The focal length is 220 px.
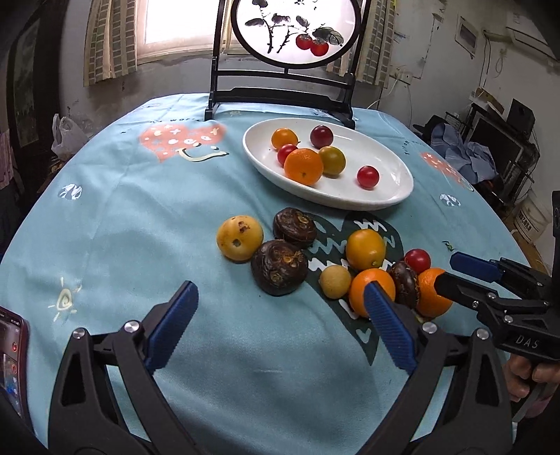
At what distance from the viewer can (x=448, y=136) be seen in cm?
87.8

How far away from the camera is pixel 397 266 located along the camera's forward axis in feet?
0.51

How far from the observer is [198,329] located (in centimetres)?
12.9

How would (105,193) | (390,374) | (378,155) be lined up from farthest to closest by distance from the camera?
(378,155), (105,193), (390,374)

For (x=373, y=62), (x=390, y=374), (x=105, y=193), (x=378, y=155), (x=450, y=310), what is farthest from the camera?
(x=373, y=62)

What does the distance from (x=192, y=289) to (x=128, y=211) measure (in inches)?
6.02

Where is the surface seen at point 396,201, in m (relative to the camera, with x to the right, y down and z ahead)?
(0.130, -0.023, 0.214)

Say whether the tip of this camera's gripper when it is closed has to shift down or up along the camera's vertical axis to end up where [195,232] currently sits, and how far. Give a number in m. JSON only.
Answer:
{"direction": "up", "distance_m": 0.025}

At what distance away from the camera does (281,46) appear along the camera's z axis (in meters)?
0.38

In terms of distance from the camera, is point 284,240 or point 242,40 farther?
point 242,40

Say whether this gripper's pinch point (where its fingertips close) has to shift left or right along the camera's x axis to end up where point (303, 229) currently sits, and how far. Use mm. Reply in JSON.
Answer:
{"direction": "right", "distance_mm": 21}

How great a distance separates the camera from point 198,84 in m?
0.89

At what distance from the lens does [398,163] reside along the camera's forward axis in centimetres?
30.7

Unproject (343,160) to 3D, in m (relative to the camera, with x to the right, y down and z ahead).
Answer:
(0.083, -0.081, 0.268)

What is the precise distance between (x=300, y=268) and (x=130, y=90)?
4.273 feet

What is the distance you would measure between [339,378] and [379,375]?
3.3 centimetres

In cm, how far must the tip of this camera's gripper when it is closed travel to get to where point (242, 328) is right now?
4.7

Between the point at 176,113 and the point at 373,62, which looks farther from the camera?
the point at 373,62

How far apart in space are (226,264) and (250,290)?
3.1 cm

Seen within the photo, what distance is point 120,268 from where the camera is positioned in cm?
14.7

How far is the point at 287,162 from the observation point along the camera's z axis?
0.773ft

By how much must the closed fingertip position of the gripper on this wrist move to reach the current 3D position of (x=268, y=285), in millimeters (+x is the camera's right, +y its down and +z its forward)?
(-8, 11, 18)

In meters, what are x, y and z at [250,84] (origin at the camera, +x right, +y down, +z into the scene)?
(-0.155, -0.707, 0.938)

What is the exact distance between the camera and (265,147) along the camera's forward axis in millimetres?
313

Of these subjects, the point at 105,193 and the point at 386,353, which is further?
the point at 105,193

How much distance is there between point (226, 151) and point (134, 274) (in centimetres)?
22.9

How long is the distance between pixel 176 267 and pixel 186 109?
1.534 feet
